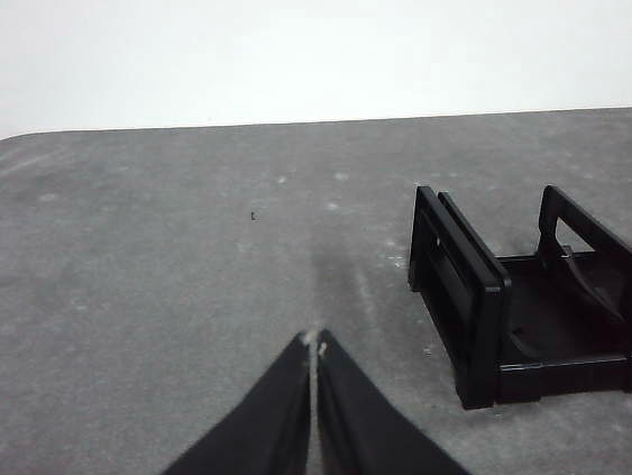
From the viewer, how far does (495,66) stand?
70.2 cm

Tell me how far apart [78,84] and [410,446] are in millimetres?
727

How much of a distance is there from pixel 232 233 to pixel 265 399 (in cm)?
36.3

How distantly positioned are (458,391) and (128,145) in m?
0.525

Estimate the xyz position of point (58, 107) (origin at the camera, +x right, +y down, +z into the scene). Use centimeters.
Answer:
(-34.9, -17.7, 69.1)

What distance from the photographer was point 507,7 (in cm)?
66.6

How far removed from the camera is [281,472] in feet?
0.269

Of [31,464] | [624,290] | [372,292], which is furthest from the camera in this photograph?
[372,292]

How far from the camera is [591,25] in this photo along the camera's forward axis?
2.242 ft

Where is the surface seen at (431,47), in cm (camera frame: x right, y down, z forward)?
(15.6, -25.6, 68.4)

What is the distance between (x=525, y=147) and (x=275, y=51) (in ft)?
1.120

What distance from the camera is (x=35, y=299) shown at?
0.369 m

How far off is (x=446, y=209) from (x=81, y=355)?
243mm

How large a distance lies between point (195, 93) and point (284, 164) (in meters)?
0.203

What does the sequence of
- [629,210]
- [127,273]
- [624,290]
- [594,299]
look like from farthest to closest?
[629,210]
[127,273]
[594,299]
[624,290]

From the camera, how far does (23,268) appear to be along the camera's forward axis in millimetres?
405

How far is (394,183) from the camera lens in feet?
1.740

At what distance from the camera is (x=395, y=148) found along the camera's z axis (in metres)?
0.619

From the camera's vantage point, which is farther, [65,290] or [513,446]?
[65,290]

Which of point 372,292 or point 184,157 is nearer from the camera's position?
point 372,292

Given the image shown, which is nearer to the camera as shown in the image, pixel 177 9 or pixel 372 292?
pixel 372 292

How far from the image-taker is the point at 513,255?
1.333 ft

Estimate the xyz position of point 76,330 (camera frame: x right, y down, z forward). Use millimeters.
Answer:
(-157, 61, 337)
